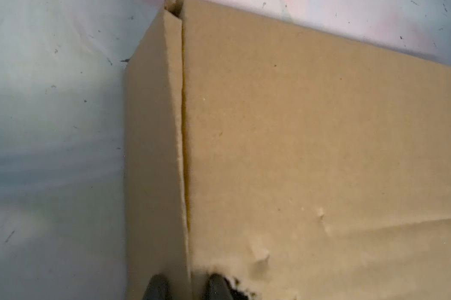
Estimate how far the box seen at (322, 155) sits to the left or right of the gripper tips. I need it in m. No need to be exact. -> From here, 0.06 metres to the right.
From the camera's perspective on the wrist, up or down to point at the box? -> Shift up.
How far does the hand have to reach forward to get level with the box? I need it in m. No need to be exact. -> 0.03 metres in the pointing direction.
